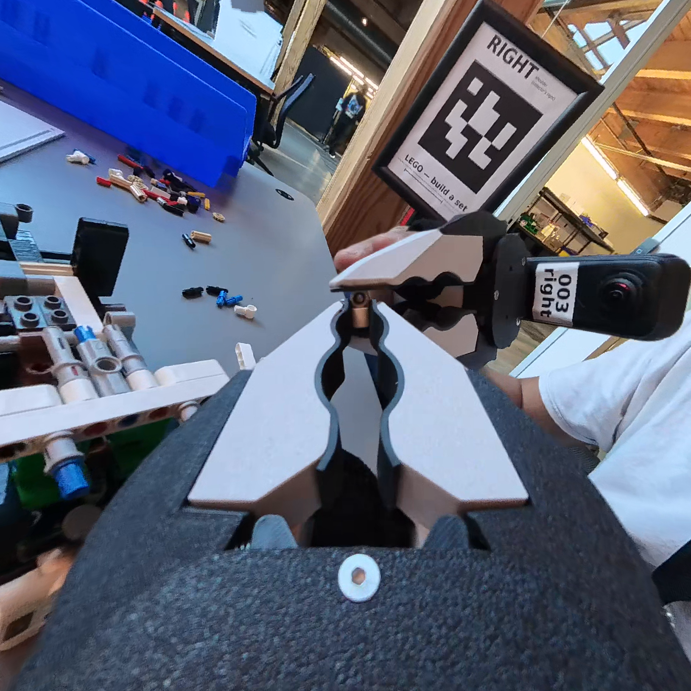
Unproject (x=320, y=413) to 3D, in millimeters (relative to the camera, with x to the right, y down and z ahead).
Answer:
(-6, 16, 83)

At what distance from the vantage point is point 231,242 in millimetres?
360

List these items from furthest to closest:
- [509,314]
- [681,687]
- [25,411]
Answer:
[509,314] → [25,411] → [681,687]

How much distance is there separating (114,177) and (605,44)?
189.68 inches

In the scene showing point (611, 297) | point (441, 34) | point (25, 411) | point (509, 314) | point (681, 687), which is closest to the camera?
point (681, 687)

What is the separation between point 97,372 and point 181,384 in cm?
2.3

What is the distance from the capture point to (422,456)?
0.236ft

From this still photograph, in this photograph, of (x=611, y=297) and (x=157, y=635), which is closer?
(x=157, y=635)

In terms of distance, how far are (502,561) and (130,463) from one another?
122 mm

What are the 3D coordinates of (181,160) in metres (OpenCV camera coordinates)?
(-0.195, -0.222, 0.419)

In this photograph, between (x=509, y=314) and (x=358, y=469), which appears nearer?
(x=358, y=469)

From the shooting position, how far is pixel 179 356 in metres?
0.21

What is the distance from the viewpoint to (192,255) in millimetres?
301

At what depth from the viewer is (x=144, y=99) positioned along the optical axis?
1.230 feet

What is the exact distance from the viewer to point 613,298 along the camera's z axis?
178 mm

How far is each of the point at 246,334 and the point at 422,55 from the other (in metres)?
0.76

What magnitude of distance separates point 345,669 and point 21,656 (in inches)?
4.68

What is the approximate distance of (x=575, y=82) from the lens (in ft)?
1.64

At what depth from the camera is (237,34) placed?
3.25 metres

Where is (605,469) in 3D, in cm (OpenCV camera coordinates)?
(23.8, 11.3, 30.0)

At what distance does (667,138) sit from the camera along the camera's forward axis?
4.44 meters

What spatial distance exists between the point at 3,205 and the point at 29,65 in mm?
283

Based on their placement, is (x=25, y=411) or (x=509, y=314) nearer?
(x=25, y=411)
